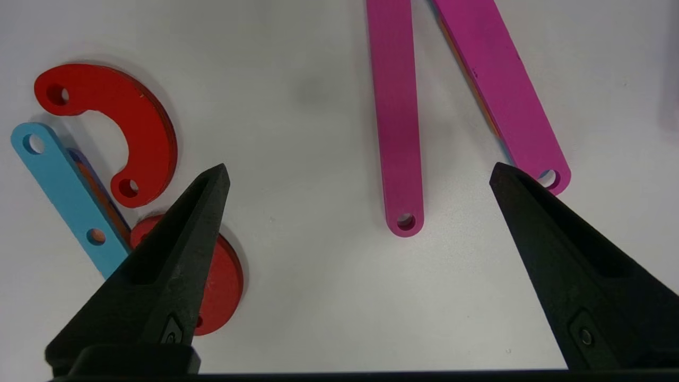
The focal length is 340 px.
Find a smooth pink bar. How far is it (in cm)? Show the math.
Position in the image: (390, 20)
Edges: (377, 119), (417, 116)
Apparent size = √((417 − 377)² + (119 − 116)²) = 40 px
Real size ≈ 1.8 cm
Depth = focal length × real size ÷ apparent size = 340 × 1.8 ÷ 40 = 15.3 cm
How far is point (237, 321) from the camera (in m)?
0.20
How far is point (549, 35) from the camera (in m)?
0.15
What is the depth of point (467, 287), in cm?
18.3
